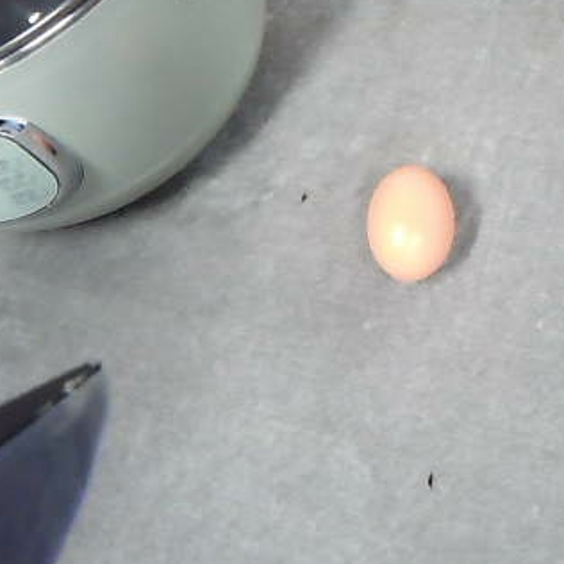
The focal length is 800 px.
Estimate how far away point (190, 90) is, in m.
0.40
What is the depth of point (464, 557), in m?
0.34
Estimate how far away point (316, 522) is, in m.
0.36
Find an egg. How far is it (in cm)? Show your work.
Pixel: (409, 209)
Edge pixels: (410, 165), (410, 281)
Span in pixels = 281 - 165 = 116 px
True span: about 5.7 cm
Depth = focal length * true span / span in pixels = 800 * 5.7 / 116 = 39.3 cm
